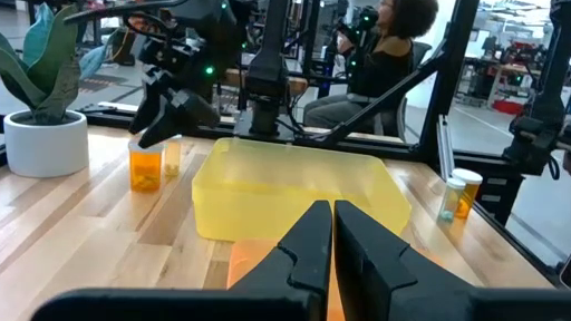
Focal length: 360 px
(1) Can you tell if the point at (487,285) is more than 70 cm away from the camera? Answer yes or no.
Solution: No
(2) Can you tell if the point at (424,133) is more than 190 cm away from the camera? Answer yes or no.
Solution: No
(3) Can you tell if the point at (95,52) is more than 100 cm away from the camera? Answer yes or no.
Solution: No
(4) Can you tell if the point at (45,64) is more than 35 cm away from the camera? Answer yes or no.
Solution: Yes
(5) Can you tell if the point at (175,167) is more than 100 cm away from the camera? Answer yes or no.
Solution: No
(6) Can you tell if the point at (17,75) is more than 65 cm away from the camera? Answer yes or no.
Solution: No
